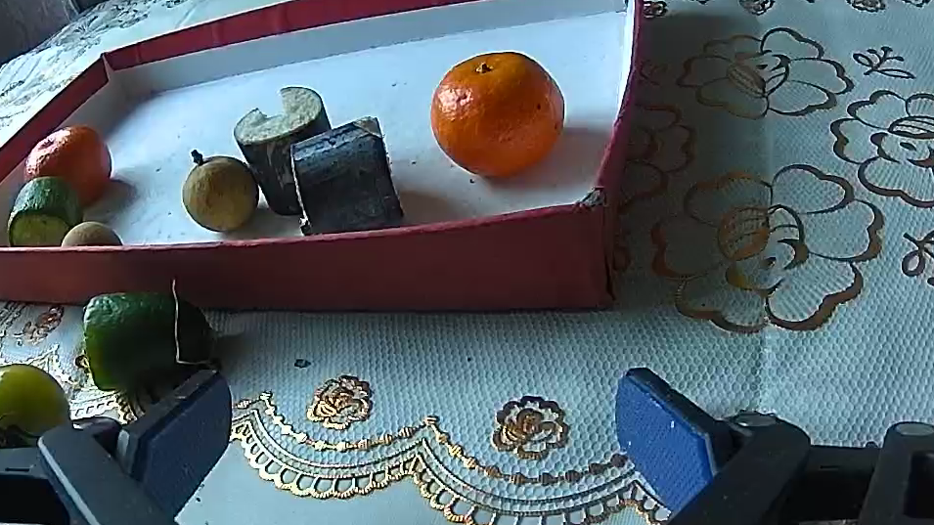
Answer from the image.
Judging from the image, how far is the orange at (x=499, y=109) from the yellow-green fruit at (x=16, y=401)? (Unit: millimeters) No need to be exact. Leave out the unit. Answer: 174
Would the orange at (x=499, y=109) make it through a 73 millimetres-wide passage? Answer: yes
